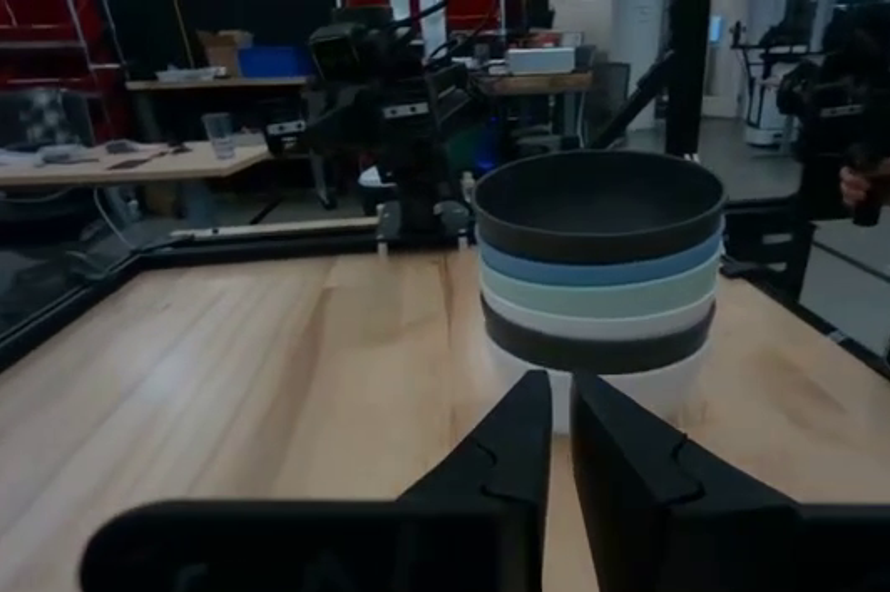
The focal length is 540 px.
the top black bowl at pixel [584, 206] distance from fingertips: 29.2 centimeters
